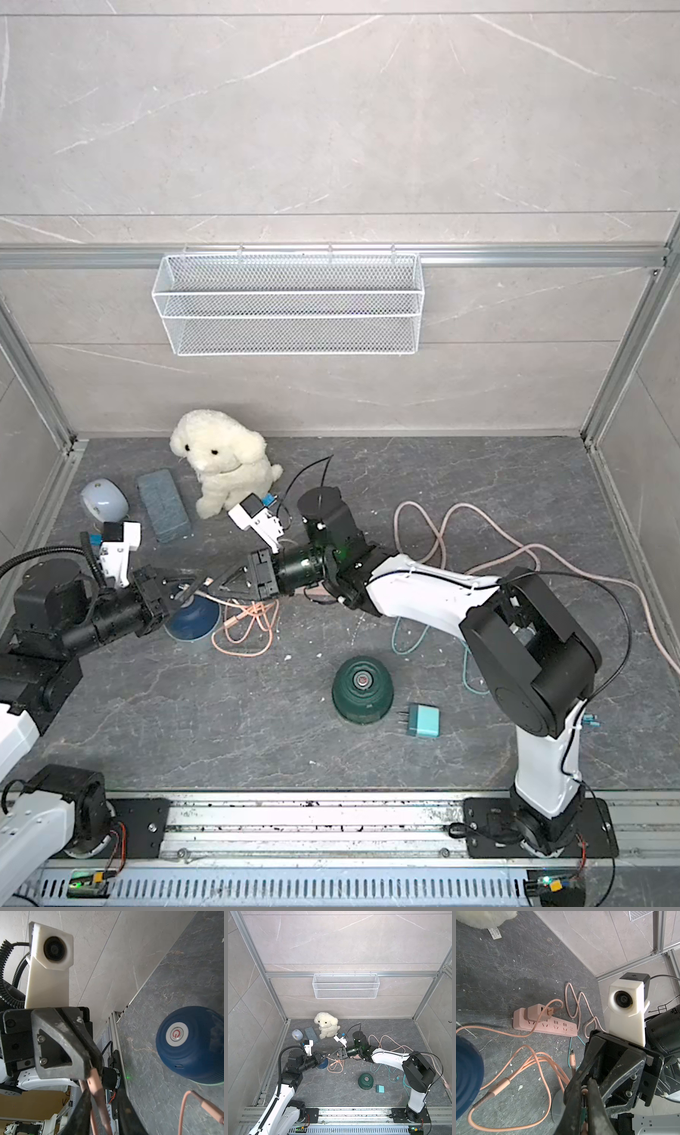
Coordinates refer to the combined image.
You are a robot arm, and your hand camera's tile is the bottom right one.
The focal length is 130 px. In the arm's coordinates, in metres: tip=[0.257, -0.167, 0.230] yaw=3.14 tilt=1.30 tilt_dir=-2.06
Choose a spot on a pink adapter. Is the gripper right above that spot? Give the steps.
Pink adapter: at (538, 1012)
Going straight down, the gripper lands at: (461, 1095)
Gap right in the image ≈ 0.044 m
Gap up in the image ≈ 0.139 m
Image right, in the arm's axes = (cos(yaw), sin(yaw)) = (cos(3.14), sin(3.14)) = (-1.000, 0.002)
Image up, in the arm's axes = (-sin(yaw), cos(yaw)) = (-0.002, -1.000)
Move = gap right * image right + gap up * image up = 0.044 * (-1.000, 0.002) + 0.139 * (-0.002, -1.000) = (-0.044, -0.139) m
Goal = tip + move = (0.257, -0.167) + (-0.044, -0.139) = (0.213, -0.306) m
Distance to move = sqrt((-0.044)^2 + (-0.139)^2) = 0.146 m
Lined up (within 0.02 m)? 0.146 >= 0.02, so no
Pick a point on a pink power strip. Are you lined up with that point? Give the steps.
Pink power strip: at (553, 1027)
Going straight down, the gripper lands at: (461, 1095)
Gap right in the image ≈ 0.134 m
Gap up in the image ≈ 0.157 m
Image right, in the arm's axes = (cos(yaw), sin(yaw)) = (cos(3.14), sin(3.14)) = (-1.000, 0.002)
Image up, in the arm's axes = (-sin(yaw), cos(yaw)) = (-0.002, -1.000)
Move = gap right * image right + gap up * image up = 0.134 * (-1.000, 0.002) + 0.157 * (-0.002, -1.000) = (-0.134, -0.157) m
Goal = tip + move = (0.257, -0.167) + (-0.134, -0.157) = (0.123, -0.324) m
Distance to move = sqrt((-0.134)^2 + (-0.157)^2) = 0.206 m
Lined up (within 0.02 m)? 0.206 >= 0.02, so no
